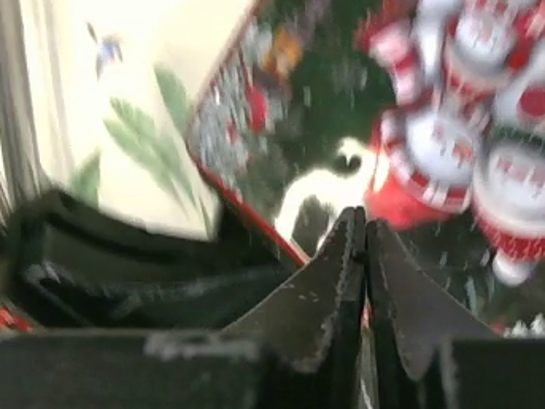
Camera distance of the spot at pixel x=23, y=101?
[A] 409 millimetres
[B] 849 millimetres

[A] 409 millimetres

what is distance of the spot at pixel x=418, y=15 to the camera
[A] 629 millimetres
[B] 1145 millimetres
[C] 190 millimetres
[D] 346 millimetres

[C] 190 millimetres

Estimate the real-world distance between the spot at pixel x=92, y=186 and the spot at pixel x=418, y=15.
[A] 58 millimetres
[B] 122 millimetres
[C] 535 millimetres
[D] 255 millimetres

[D] 255 millimetres

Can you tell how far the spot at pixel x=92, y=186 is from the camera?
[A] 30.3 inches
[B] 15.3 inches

[B] 15.3 inches

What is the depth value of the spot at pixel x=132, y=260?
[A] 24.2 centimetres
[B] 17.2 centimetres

[A] 24.2 centimetres

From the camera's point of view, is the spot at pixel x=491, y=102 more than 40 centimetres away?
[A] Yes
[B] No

[B] No

